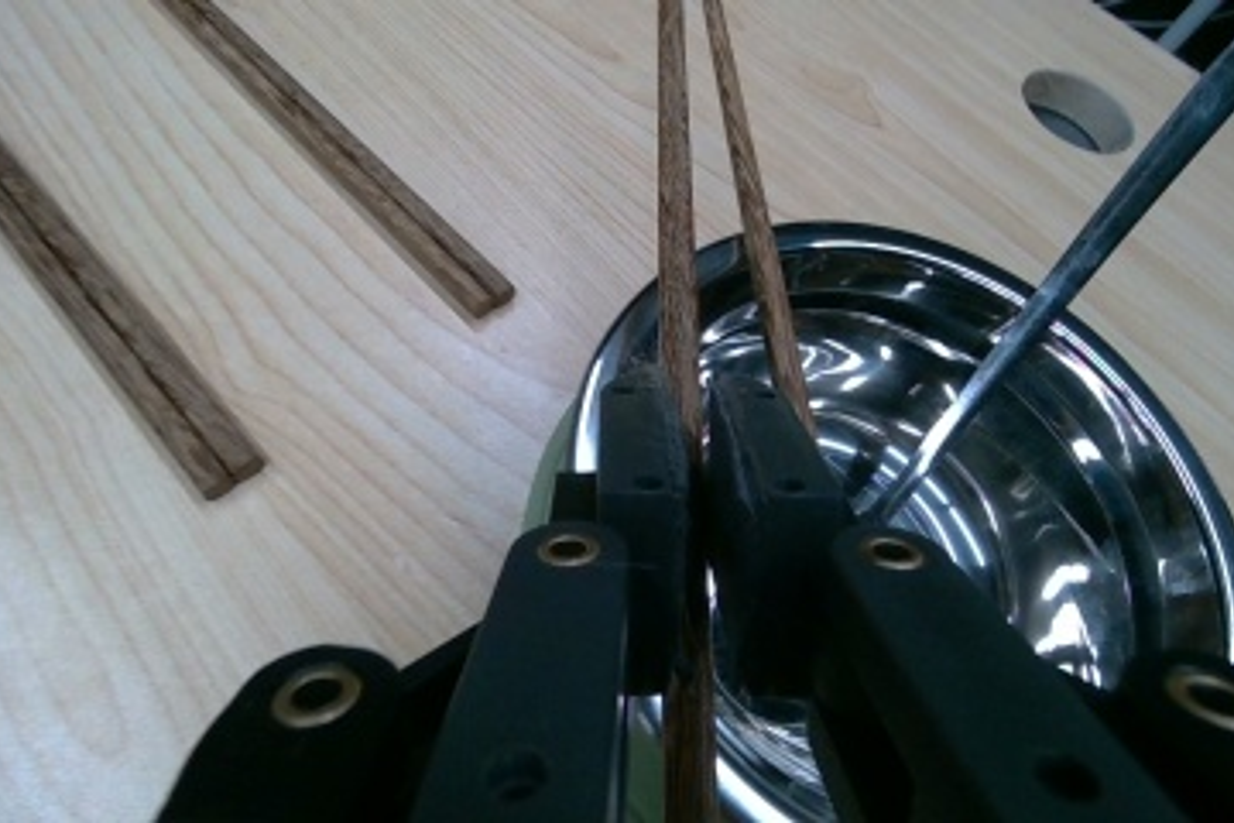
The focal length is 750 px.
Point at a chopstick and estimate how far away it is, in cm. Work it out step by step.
Position in the image: (155, 375)
Edge pixels: (40, 278), (86, 243)
Apparent span = √((86 − 40)² + (278 − 243)²) = 58 px
True span ≈ 1.3 cm
Depth = focal length × true span / apparent span = 750 × 1.3 / 58 = 16.8 cm
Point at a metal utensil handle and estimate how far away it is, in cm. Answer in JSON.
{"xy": [1225, 84], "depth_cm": 15.9}
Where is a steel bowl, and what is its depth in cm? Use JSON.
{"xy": [1067, 502], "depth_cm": 17.1}
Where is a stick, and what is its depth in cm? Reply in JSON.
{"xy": [762, 248], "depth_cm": 14.8}
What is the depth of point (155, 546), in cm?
15.9
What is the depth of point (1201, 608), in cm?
14.6
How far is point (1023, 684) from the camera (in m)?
0.06
